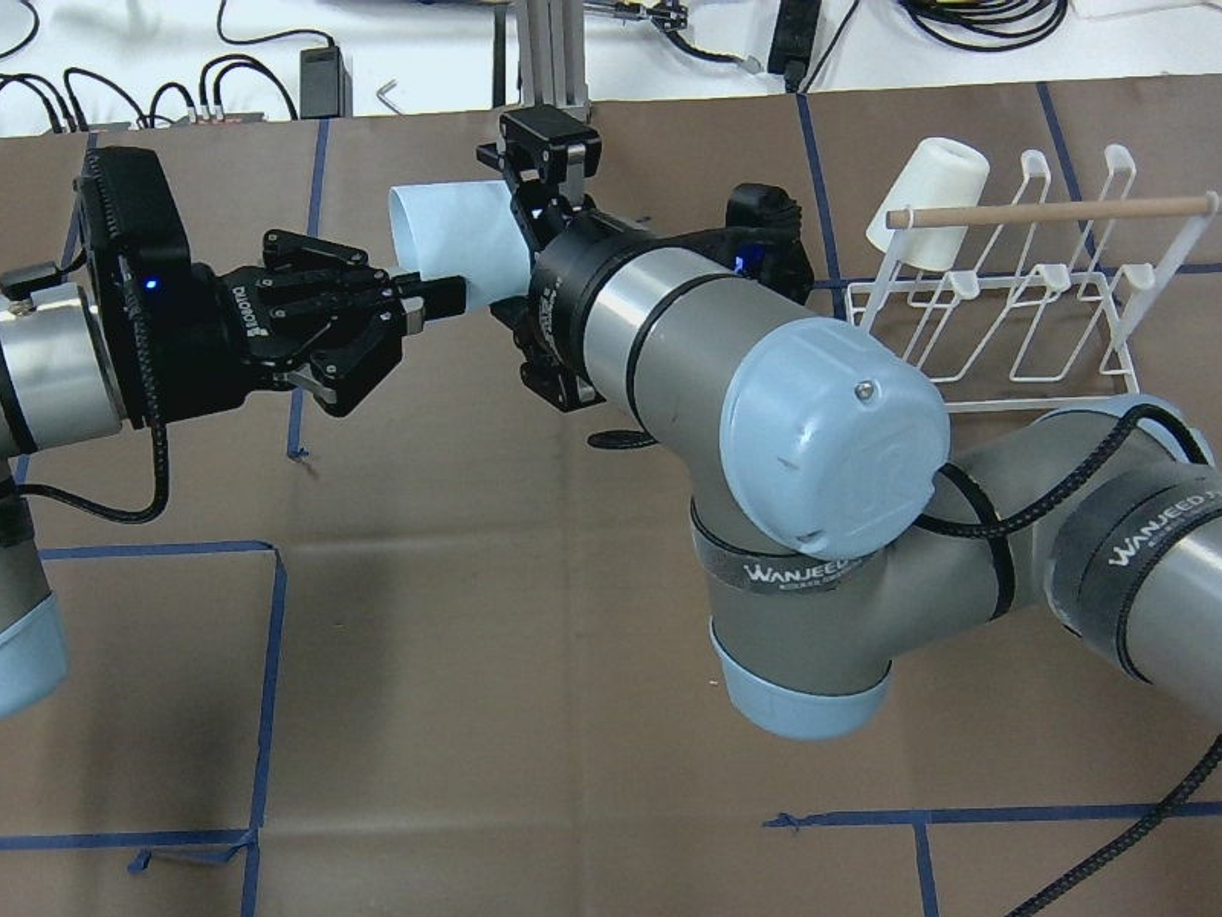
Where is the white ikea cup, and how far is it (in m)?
(941, 173), 0.819 m
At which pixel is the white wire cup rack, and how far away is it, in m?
(1047, 306), 0.950 m
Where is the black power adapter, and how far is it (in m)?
(324, 81), 1.209 m
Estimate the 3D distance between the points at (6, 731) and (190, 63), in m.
0.818
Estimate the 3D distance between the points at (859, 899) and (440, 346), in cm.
57.9
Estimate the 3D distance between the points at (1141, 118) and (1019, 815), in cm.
70.6
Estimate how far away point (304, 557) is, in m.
0.893
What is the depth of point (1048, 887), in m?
0.758
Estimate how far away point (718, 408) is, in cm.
38.0
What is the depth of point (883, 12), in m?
1.222
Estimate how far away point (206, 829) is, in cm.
80.1
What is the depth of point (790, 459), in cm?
35.5
